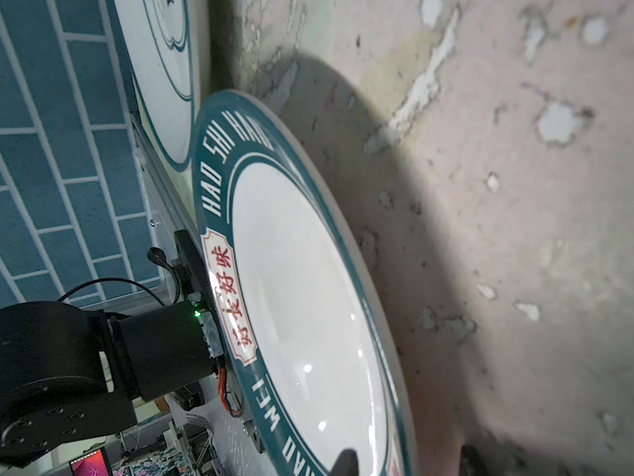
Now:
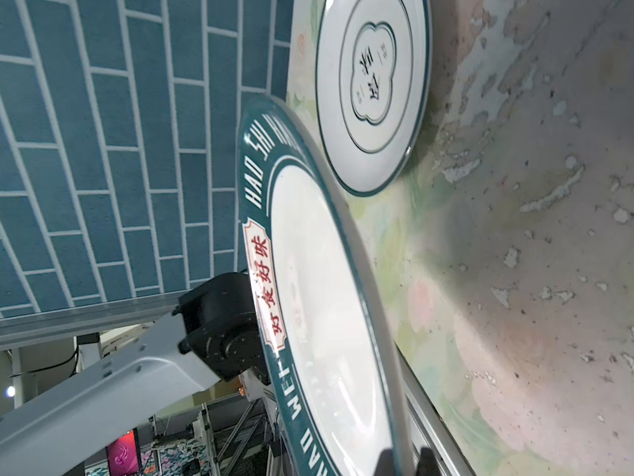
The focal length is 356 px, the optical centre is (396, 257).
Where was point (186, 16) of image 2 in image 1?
out of view
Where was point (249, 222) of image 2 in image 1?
moved
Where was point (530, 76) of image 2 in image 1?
out of view
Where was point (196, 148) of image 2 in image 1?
[20, 127]
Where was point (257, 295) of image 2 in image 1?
moved
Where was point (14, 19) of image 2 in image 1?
out of view
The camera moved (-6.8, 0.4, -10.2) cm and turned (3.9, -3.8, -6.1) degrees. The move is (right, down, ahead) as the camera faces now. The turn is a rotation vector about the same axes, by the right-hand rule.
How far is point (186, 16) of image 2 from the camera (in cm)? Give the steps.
In image 1: out of view, so can't triangulate
Estimated depth ≈ 41.6 cm
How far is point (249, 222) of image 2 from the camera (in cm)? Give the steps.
In image 1: it moved, so can't triangulate
Estimated depth ≈ 20.0 cm
